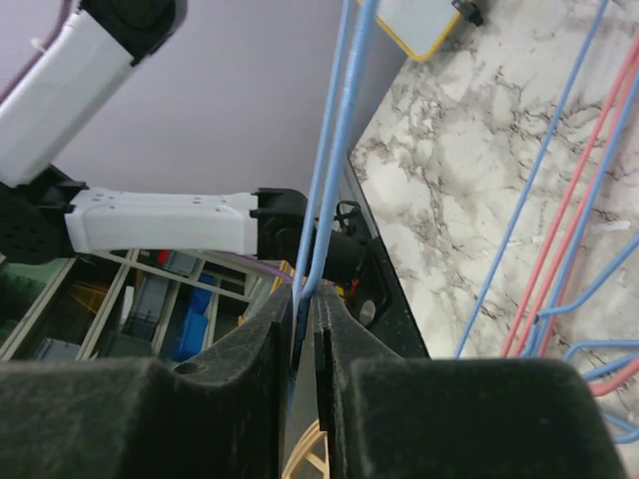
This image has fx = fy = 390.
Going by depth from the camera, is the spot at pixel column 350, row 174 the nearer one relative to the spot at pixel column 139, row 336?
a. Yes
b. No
a.
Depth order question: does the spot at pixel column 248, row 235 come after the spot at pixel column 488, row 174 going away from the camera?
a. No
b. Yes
b.
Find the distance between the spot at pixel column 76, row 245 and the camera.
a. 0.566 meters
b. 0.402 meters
b.
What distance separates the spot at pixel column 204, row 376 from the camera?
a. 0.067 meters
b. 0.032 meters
a.
